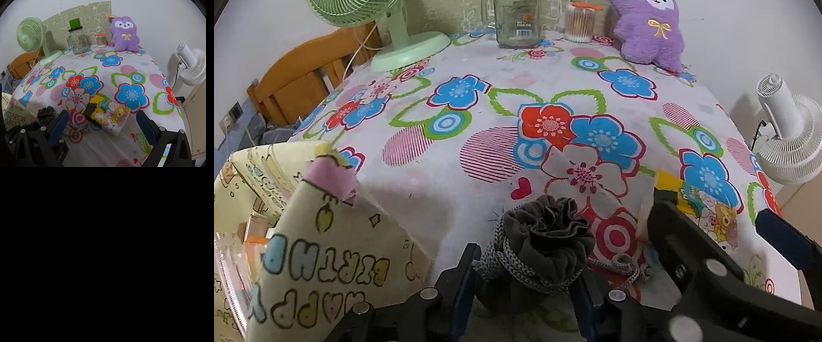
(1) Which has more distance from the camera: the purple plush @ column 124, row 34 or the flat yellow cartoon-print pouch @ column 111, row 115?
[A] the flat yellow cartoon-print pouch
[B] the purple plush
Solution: B
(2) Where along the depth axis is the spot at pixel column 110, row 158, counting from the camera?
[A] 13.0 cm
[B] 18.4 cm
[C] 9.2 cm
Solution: C
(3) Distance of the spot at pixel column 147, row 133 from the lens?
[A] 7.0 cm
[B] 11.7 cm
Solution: A
